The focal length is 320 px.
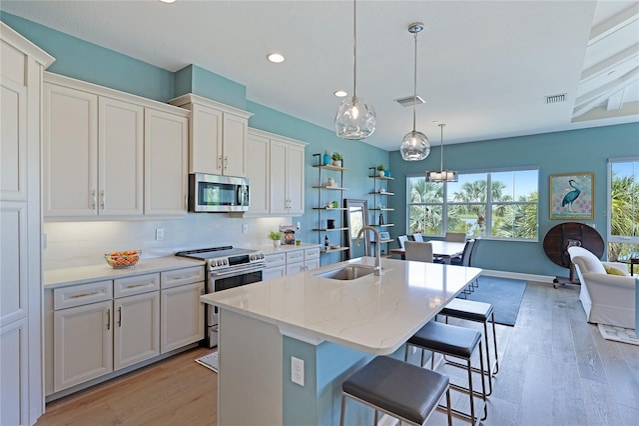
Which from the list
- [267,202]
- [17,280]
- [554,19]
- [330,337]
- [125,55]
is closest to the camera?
[330,337]

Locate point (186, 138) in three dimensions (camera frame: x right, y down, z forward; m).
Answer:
(-1.38, -0.77, 3.31)

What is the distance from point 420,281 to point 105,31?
3.25 meters

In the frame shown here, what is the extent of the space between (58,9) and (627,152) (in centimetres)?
794

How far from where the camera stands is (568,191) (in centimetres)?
600

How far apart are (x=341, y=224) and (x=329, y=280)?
4.01m

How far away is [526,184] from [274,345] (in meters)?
6.66

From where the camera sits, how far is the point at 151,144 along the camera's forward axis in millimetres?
3041

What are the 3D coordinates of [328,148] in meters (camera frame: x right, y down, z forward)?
(0.18, -1.19, 5.93)

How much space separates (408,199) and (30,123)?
710 centimetres

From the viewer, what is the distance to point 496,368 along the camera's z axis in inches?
111

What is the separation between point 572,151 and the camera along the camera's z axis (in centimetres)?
598

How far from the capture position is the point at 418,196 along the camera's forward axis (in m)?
7.79

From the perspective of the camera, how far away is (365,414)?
74.7 inches

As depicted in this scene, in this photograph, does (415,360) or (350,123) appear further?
(415,360)

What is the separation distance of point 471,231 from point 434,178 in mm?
2268

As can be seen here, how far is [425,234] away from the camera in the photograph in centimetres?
758

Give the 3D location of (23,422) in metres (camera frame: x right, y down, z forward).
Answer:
(-1.86, 1.32, 2.02)

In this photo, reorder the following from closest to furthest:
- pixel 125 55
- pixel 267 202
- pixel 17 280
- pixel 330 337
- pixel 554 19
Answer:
pixel 330 337 → pixel 17 280 → pixel 554 19 → pixel 125 55 → pixel 267 202

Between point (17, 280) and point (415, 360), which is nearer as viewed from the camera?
point (17, 280)

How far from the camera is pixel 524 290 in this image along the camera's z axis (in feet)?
18.1

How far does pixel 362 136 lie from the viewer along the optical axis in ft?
7.54
